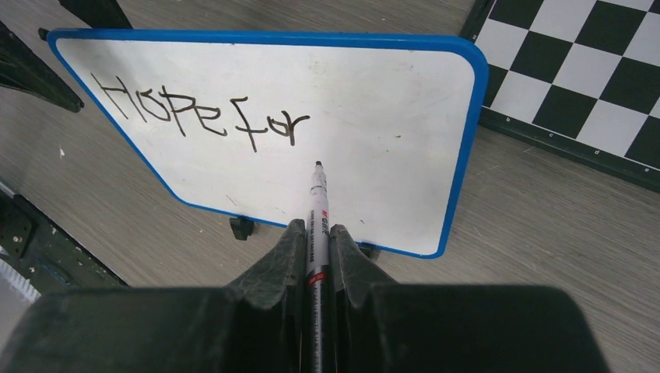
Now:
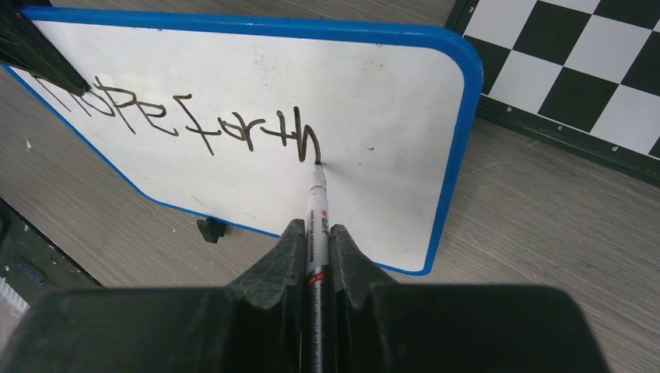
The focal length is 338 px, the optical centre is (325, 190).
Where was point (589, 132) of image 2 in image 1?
[575, 138]
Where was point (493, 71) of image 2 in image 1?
[493, 87]
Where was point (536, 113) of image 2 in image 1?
[531, 122]
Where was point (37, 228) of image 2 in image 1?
[65, 231]
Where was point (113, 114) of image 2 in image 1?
[168, 119]
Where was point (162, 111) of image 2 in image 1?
[216, 113]
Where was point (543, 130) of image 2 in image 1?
[537, 137]
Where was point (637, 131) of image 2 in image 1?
[614, 137]
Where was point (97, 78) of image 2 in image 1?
[164, 86]
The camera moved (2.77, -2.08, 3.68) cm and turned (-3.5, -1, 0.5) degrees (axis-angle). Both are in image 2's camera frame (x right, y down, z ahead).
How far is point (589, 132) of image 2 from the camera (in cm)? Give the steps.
In image 1: (575, 138)
Lens distortion: small
With the camera's turn undone = (575, 138) rotated by (3.5, 1, -0.5) degrees = (587, 114)
Shift in y = 114 - 132 = -18 px
Pixels from centre = 114 - 190 = -76 px
Depth = (focal length × move down - pixels from centre × move ahead) / shift = (338 × (-2.08) - (-76) × 3.68) / (-18) = (-703.04 - (-279.68)) / (-18) = -423.36 / (-18) = 23.5 cm
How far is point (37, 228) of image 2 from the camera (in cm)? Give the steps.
In image 1: (65, 231)
Lens distortion: small
With the camera's turn undone = (65, 231) rotated by (3.5, 1, -0.5) degrees = (76, 212)
Shift in x = 76 - 37 = 39 px
Pixels from centre = 76 - 325 = -249 px
Depth = (focal length × move right - pixels from centre × move ahead) / shift = (338 × 2.77 - (-249) × 3.68) / 39 = (936.26 - (-916.32)) / 39 = 1852.58 / 39 = 47.5 cm
